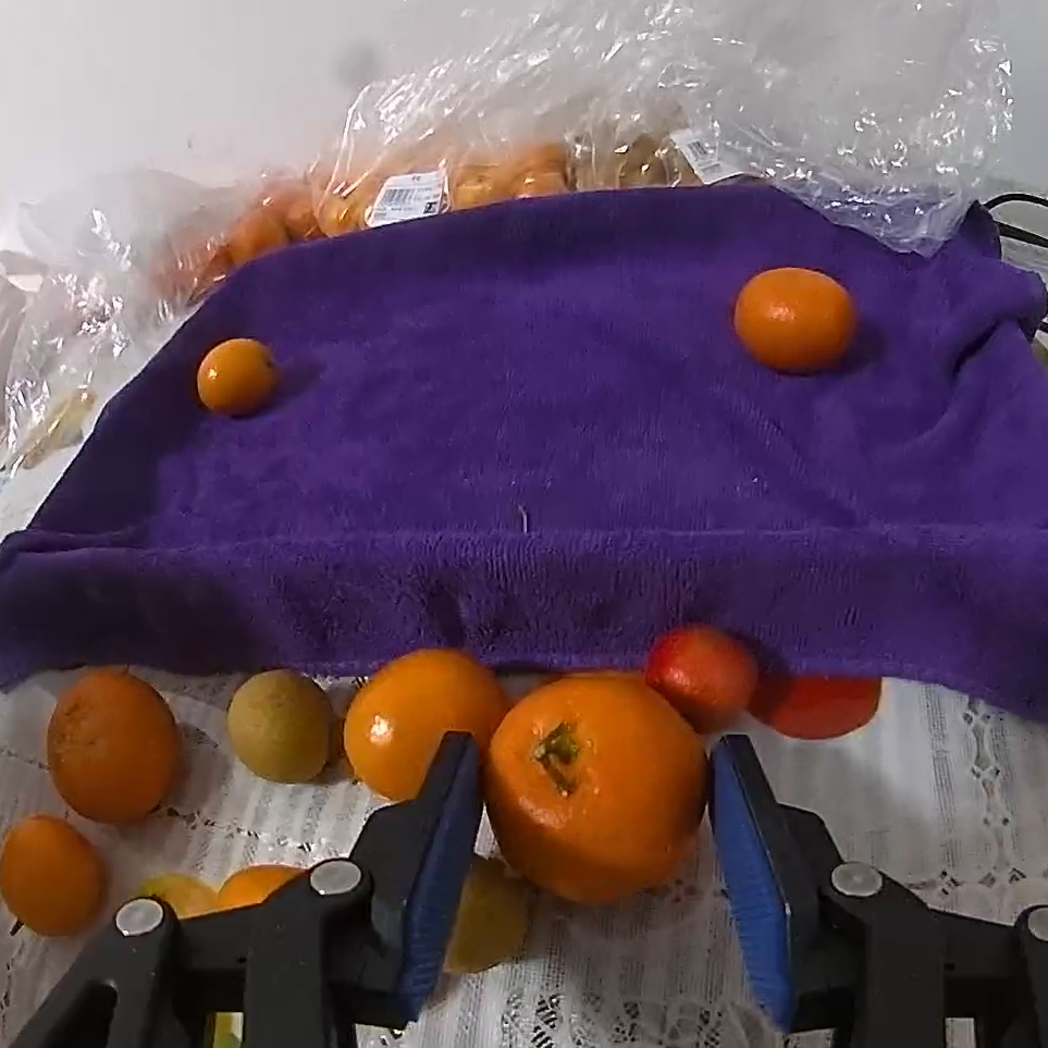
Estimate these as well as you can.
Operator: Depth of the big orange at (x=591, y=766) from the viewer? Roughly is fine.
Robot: 10 cm.
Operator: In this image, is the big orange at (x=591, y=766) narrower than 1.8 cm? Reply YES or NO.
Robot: NO.
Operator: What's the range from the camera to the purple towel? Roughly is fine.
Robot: 20 cm.
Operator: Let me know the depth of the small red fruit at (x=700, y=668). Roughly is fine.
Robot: 13 cm.
